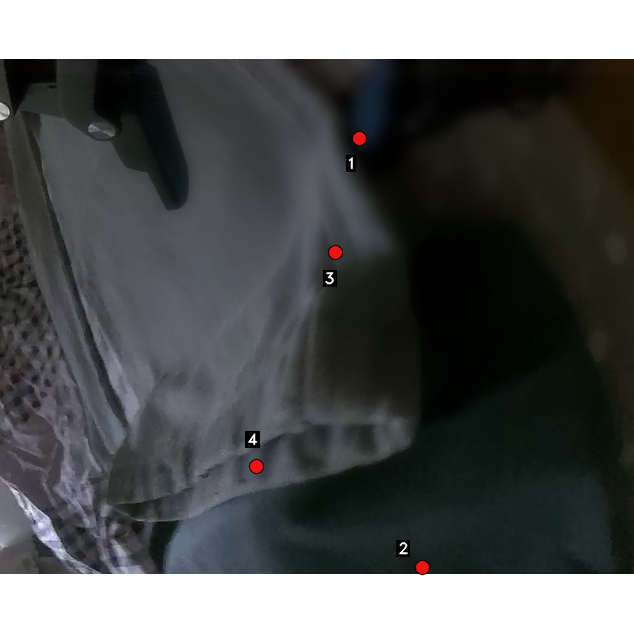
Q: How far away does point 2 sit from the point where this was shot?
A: 7.9 cm
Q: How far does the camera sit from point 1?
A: 8.4 cm
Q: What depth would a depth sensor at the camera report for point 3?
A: 10.0 cm
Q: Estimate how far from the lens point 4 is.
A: 10.8 cm
